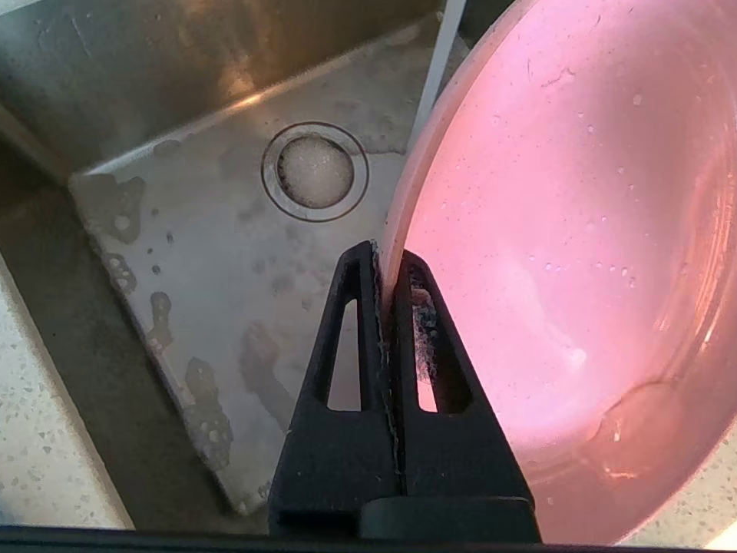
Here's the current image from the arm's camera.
Give me the range from the camera to the basin floor seen at x=180, y=253. (in centimeters) Round it. Spell it out. forty-nine centimetres
Which of the spot at pixel x=133, y=291 and the spot at pixel x=35, y=229 is the camera farther from? the spot at pixel x=133, y=291
What's farther from the viewpoint: the spot at pixel x=229, y=496 or the spot at pixel x=269, y=136? the spot at pixel x=269, y=136
How far away does the spot at pixel x=24, y=104 sit from the point where this was shot in centimeters? Round it. Spell it out. thirty-nine centimetres
Please tell me the depth of the spot at pixel x=278, y=158 as seen from the camera. (in centimeters) Round it. Spell it out. fifty-four centimetres
I want to know how far the basin floor seen at x=180, y=253 is from the spot at pixel x=269, y=136. (in centimeters) Round it. Spell it out. sixteen centimetres
The spot at pixel x=219, y=308 is how far from the camera in centimeters? Round it. Spell it out. forty-nine centimetres
